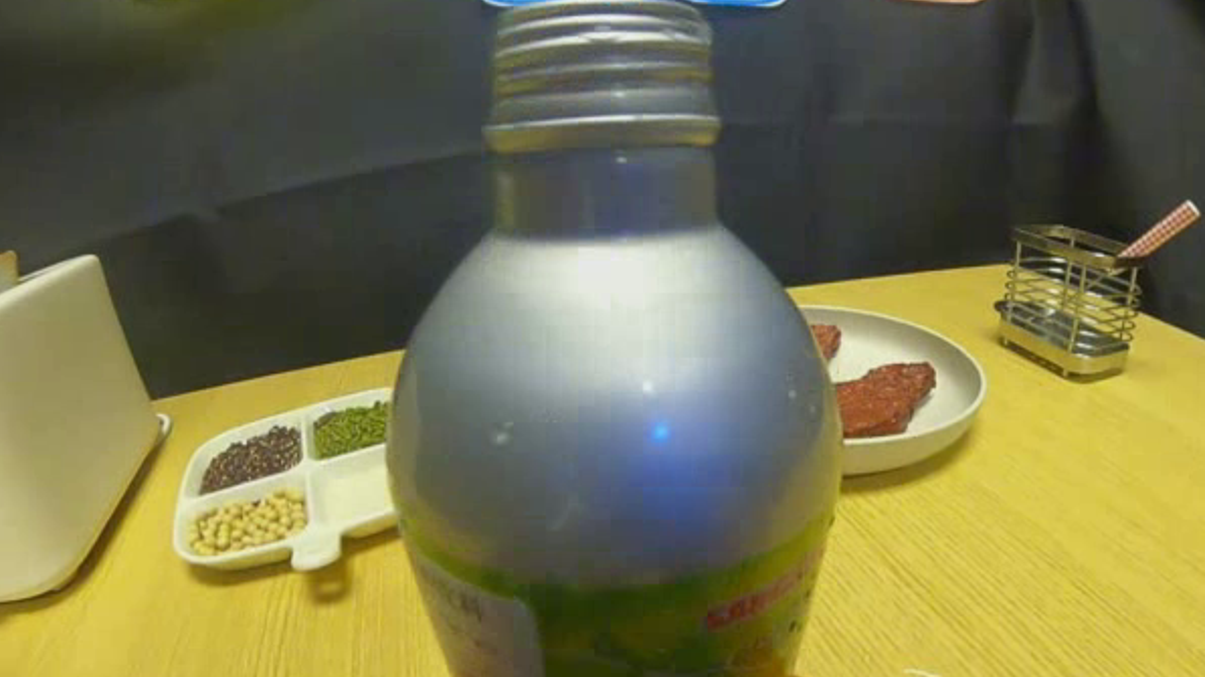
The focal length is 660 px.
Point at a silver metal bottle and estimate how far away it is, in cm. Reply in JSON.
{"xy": [615, 439], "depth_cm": 6.7}
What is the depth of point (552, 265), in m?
0.072
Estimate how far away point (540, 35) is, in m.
0.063
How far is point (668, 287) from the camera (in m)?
0.072
